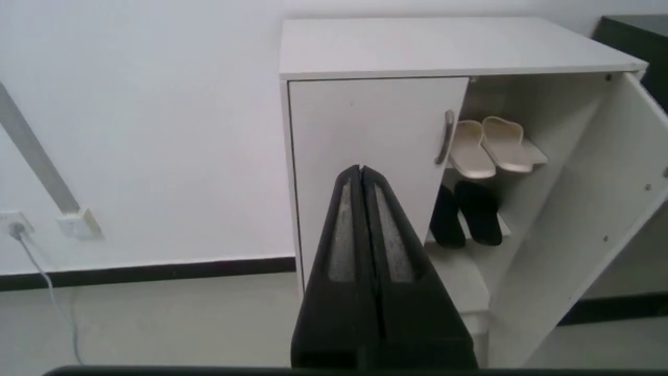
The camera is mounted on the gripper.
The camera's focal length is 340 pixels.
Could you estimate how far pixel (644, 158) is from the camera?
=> Approximately 52.6 centimeters
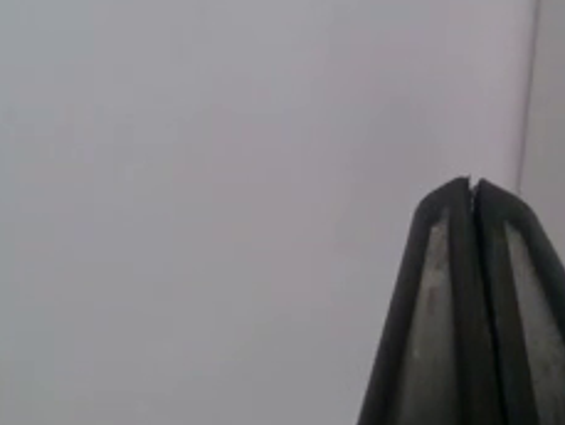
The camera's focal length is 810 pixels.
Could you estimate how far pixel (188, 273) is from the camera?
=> Approximately 80.4 centimeters
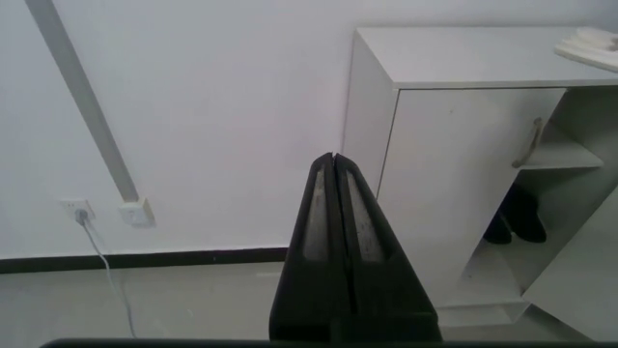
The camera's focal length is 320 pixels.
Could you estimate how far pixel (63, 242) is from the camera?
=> Approximately 102.1 centimeters
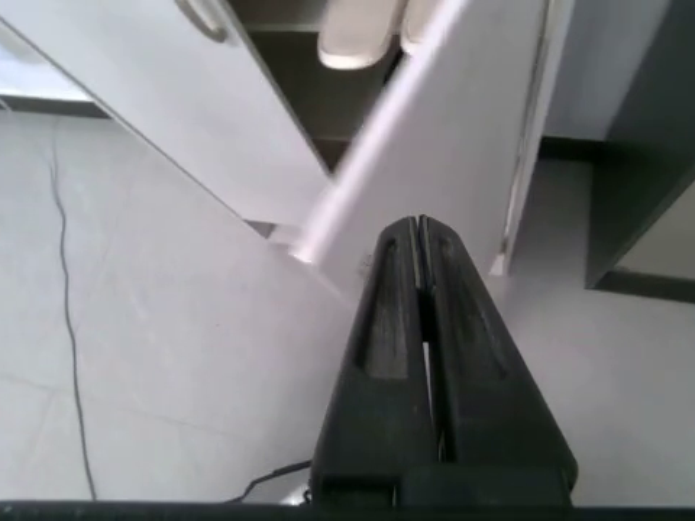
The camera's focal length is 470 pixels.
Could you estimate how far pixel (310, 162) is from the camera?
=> Approximately 61.3 centimeters
